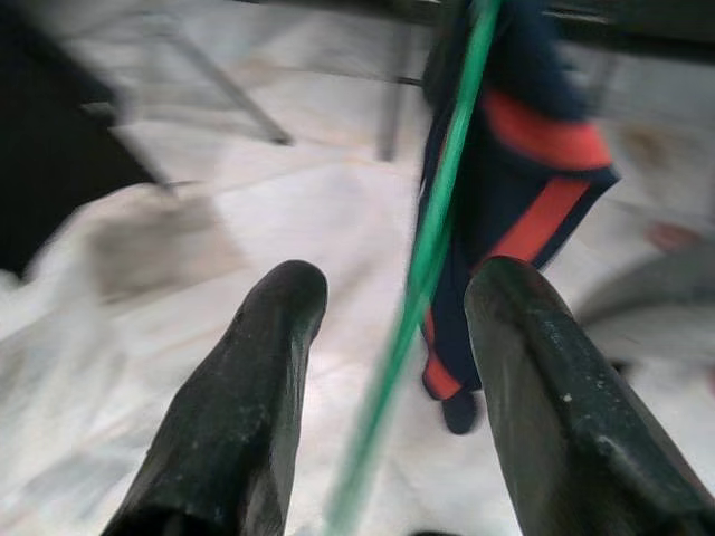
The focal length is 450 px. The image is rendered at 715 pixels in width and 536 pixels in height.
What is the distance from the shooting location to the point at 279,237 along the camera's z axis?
38.52 inches

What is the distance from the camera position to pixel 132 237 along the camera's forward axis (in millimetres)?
997

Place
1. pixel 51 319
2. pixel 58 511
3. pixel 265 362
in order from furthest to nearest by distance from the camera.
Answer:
pixel 51 319, pixel 58 511, pixel 265 362

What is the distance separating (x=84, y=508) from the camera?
30.24 inches

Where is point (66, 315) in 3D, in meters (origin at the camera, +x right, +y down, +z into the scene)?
(-0.608, 0.087, 0.926)

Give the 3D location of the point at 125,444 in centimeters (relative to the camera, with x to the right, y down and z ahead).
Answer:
(-42.5, 31.4, 81.5)

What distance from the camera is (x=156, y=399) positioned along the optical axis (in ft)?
2.783

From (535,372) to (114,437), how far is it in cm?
93.9

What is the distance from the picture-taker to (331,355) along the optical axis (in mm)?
877

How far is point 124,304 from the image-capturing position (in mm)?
928

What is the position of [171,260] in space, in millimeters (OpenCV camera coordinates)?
(-403, -27, 964)

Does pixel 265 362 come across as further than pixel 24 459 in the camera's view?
No

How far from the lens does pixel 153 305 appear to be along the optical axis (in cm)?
92.3

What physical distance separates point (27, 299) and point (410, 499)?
0.881m

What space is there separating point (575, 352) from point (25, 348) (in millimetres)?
1106

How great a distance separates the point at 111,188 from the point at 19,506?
57.5 centimetres

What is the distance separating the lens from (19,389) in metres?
0.870

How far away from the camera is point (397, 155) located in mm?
1057

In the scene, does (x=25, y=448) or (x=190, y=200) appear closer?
(x=25, y=448)

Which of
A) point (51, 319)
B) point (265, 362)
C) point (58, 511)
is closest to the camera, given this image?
point (265, 362)

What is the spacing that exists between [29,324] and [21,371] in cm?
9.8

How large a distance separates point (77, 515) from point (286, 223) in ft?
2.151

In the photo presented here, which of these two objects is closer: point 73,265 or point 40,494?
point 40,494
